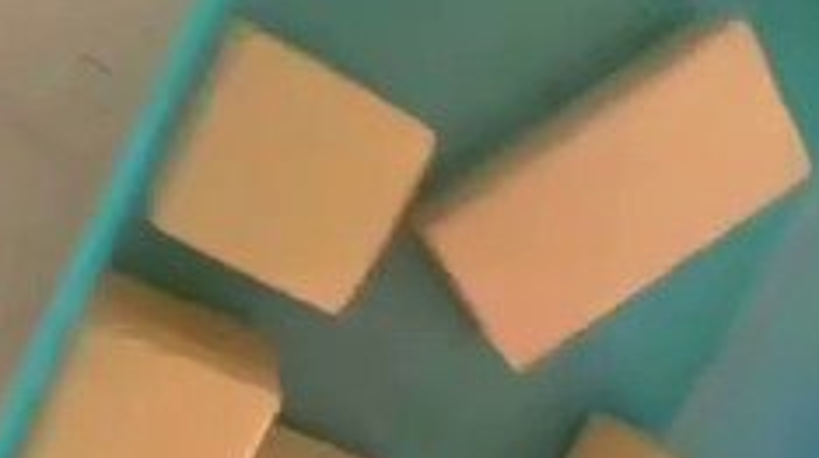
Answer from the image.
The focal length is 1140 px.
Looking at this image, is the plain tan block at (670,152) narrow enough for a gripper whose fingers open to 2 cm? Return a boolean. false
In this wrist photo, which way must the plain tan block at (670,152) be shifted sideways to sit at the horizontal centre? left
